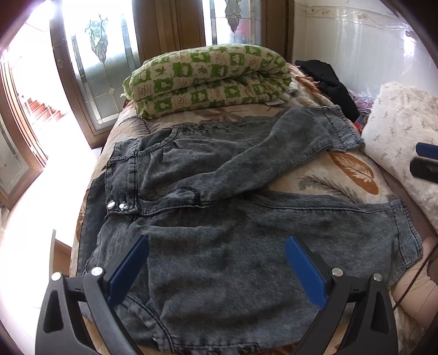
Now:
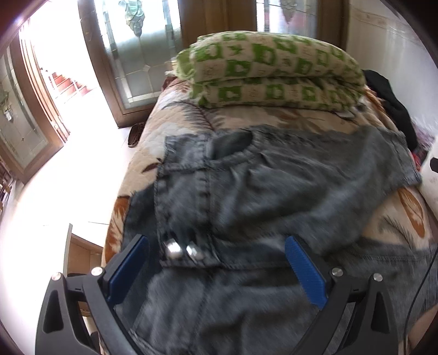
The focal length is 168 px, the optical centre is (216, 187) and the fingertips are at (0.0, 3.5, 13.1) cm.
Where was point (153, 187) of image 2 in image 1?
[105, 173]
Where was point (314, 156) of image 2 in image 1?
[225, 138]
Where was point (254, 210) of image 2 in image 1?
[161, 176]
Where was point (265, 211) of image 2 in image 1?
[168, 175]
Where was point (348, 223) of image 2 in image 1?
[240, 176]
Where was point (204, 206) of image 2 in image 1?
[133, 179]
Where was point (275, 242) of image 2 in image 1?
[175, 194]
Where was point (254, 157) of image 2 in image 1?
[167, 144]
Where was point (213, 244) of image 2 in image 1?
[136, 201]
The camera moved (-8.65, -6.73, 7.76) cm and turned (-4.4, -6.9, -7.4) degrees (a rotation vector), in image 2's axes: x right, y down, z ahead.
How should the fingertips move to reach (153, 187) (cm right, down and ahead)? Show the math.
Same point in image 1: (105, 173)
Lens distortion: too large to triangulate
Depth by eye ≈ 19.5 cm
Right of the camera ≈ -7.6 cm
Down from the camera ≈ 0.0 cm
Offset = (right, down, depth) - fingertips = (-7.6, 0.0, 19.5) - (0.0, 3.5, 13.1) = (-7.6, -3.5, 6.4) cm
Is that point where the fingertips would close? no
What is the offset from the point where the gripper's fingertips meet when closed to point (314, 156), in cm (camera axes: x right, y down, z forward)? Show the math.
Same point in image 1: (225, 138)
Lens distortion: too large to triangulate
Depth by eye ≈ 23.0 cm
Right of the camera ≈ 15.4 cm
Down from the camera ≈ -4.9 cm
Offset = (right, down, depth) - fingertips = (15.4, -4.9, 23.0) - (0.0, 3.5, 13.1) = (15.4, -8.4, 9.9) cm
Is that point where the fingertips would close? no
